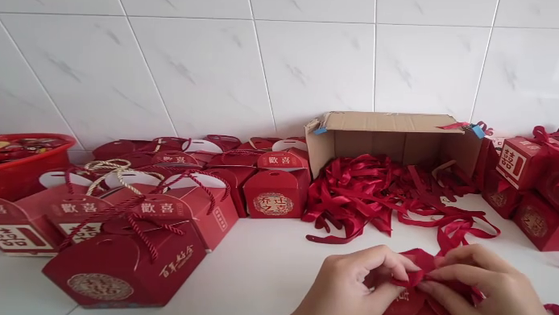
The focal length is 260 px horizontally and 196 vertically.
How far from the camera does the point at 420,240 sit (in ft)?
1.24

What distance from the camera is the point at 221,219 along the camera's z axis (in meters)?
0.49

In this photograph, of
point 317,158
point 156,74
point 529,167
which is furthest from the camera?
point 156,74

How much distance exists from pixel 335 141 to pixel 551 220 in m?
0.52

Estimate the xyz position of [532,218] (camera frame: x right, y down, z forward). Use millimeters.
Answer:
(400, 140, 307)

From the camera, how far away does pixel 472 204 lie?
43.4 cm

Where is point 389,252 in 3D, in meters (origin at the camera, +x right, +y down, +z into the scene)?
(0.092, 0.111, 0.209)

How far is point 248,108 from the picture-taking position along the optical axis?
2.338 feet

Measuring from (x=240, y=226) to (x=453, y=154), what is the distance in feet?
1.66

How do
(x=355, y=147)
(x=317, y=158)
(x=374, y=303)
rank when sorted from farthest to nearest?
(x=355, y=147) > (x=317, y=158) > (x=374, y=303)

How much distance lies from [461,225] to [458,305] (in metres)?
0.26

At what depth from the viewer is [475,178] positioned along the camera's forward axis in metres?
0.47

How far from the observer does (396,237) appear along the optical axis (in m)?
0.40

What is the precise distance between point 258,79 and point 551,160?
2.108 feet

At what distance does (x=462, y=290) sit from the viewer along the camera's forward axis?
0.18 meters

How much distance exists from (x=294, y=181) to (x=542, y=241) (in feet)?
1.42

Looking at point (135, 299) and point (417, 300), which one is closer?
point (417, 300)

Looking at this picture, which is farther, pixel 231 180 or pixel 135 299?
pixel 231 180

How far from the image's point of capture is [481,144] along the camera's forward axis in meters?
0.43

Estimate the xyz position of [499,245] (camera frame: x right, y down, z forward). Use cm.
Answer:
(34.0, 19.6, 32.2)

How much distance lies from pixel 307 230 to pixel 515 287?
1.123ft

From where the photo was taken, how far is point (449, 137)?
0.55 meters

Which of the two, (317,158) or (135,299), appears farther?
(317,158)
